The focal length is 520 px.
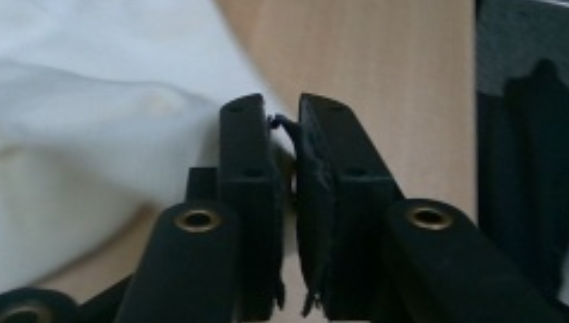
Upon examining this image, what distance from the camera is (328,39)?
0.194m

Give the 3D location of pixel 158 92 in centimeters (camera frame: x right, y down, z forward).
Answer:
(-4.1, -2.3, 16.7)

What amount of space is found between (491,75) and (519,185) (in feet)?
2.861

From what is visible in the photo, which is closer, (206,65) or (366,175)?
(366,175)

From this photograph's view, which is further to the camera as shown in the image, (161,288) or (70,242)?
(70,242)

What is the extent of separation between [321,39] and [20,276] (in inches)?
5.07

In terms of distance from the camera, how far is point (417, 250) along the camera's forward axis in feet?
0.230

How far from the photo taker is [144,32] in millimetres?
178

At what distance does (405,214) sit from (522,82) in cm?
29.3

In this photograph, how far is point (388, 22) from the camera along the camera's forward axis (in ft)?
0.661

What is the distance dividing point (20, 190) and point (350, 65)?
0.119 meters

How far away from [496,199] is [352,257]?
0.208 m

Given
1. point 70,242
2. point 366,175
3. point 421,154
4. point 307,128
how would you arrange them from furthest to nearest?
1. point 421,154
2. point 70,242
3. point 307,128
4. point 366,175

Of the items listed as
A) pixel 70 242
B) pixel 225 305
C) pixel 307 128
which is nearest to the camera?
pixel 225 305

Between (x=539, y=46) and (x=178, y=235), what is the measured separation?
1218mm

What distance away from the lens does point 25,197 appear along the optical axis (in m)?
0.150

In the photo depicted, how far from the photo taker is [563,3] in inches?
47.08

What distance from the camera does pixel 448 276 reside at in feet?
0.214

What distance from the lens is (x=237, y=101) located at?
0.115m

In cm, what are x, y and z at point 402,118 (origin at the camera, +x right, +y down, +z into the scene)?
(4.0, -1.5, 18.1)

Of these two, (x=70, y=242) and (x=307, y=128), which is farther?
(x=70, y=242)

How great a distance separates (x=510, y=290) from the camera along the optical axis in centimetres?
6.3

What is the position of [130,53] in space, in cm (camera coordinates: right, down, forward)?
(-5.3, -3.7, 17.4)
